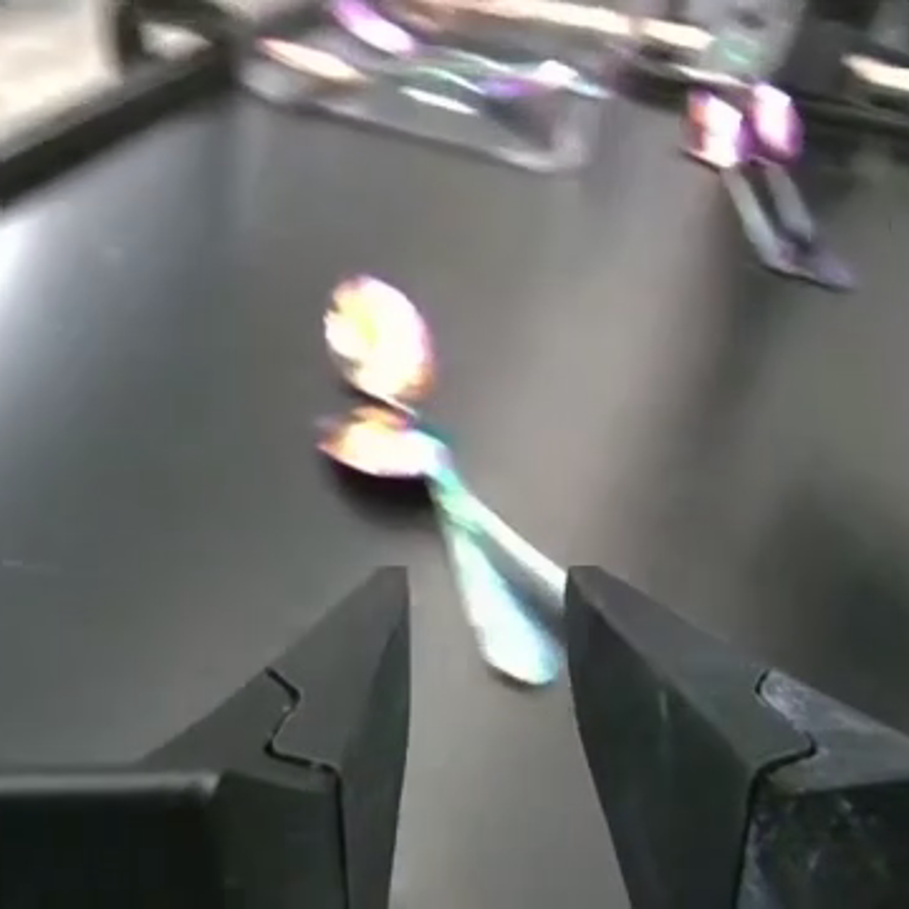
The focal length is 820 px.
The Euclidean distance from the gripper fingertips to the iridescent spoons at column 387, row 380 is 0.20m.
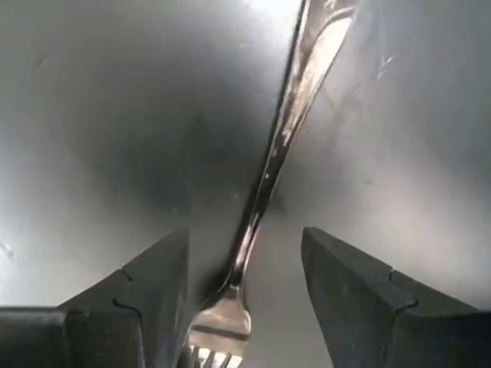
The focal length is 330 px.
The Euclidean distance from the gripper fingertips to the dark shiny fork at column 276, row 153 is 0.03m.
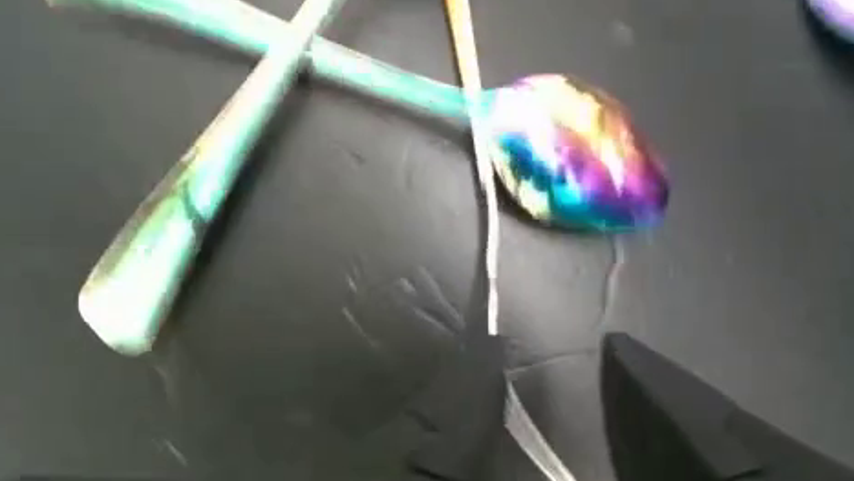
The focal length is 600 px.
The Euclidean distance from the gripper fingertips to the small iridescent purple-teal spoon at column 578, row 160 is 0.06m.
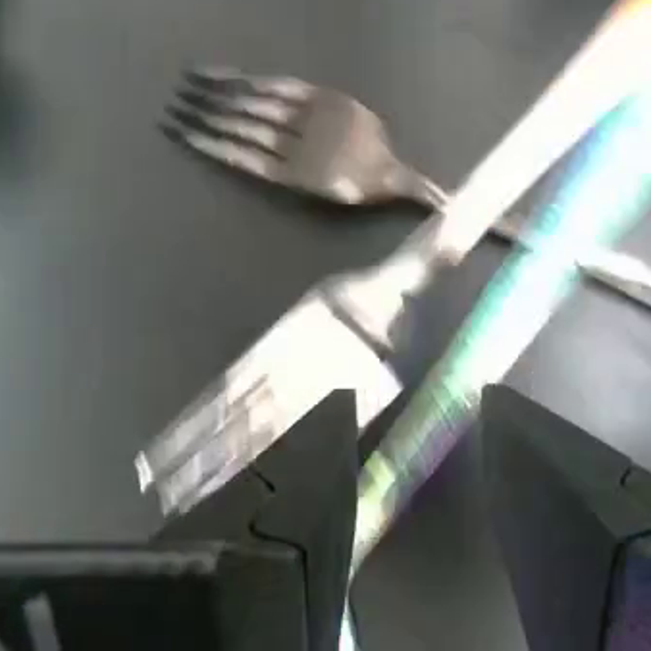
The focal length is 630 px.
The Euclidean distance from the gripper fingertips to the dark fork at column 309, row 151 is 0.07m.
